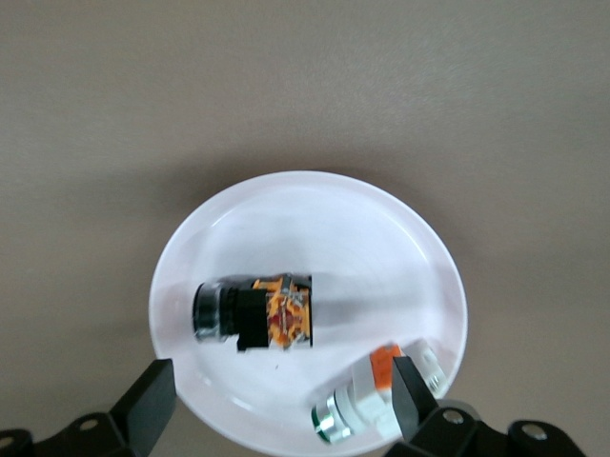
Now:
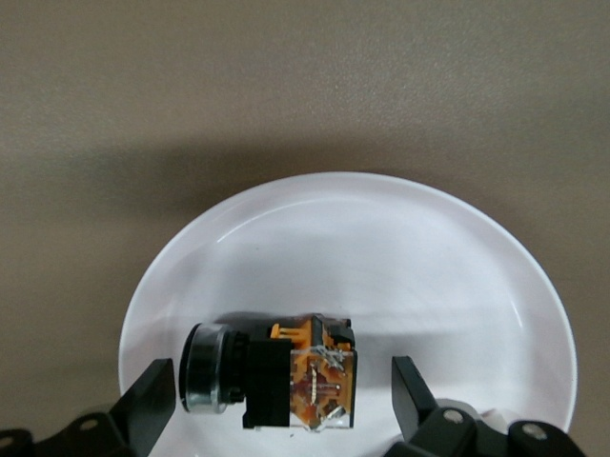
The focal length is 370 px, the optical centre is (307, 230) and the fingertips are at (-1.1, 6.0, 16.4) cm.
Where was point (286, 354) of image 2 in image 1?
[263, 296]
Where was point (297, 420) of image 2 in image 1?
[274, 342]
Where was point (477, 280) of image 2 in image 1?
[398, 243]
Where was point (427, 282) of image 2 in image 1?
[364, 246]
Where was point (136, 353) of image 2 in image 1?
[163, 307]
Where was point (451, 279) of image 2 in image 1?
[382, 244]
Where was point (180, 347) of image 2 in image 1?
[192, 299]
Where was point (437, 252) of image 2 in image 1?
[370, 225]
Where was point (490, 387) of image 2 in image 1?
[415, 319]
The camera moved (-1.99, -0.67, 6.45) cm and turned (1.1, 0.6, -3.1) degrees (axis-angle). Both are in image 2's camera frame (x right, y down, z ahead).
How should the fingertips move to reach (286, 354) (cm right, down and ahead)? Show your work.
In image 1: (263, 296)
Lens distortion: small
With the camera's turn undone = (263, 296) rotated by (-1.1, -0.6, 3.1) degrees = (255, 301)
Shift in y = 301 - 354 = -53 px
Pixels from centre = 301 - 230 = 71 px
Depth = (focal length · move down - pixels from centre · move ahead) / shift = (370 · (-0.67) - 71 · 6.45) / (-53) = (-247.9 - 457.95) / (-53) = -705.85 / (-53) = 13.3 cm
Right of the camera = (x - centre x) · depth / focal length = (286 - 307) · 13.3 / 370 = -0.8 cm
Down from the camera = (y - centre y) · depth / focal length = (354 - 230) · 13.3 / 370 = 4.5 cm
Offset = (right, down, depth) - fingertips = (-0.8, 4.5, 13.3) - (-1.1, 6.0, 16.4) = (0.3, -1.5, -3.1) cm
Between the fingers? no
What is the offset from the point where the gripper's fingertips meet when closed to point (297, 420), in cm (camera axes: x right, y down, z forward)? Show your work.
In image 1: (274, 342)
Lens distortion: small
With the camera's turn undone = (274, 342) rotated by (-1.1, -0.6, 3.1) degrees = (264, 348)
Shift in y = 348 - 420 = -72 px
Pixels from centre = 348 - 230 = 118 px
Depth = (focal length · move down - pixels from centre · move ahead) / shift = (370 · (-0.67) - 118 · 6.45) / (-72) = (-247.9 - 761.1) / (-72) = -1009 / (-72) = 14.0 cm
Right of the camera = (x - centre x) · depth / focal length = (297 - 307) · 14.0 / 370 = -0.4 cm
Down from the camera = (y - centre y) · depth / focal length = (420 - 230) · 14.0 / 370 = 7.2 cm
Offset = (right, down, depth) - fingertips = (-0.4, 7.2, 14.0) - (-1.1, 6.0, 16.4) = (0.7, 1.2, -2.4) cm
Between the fingers? maybe
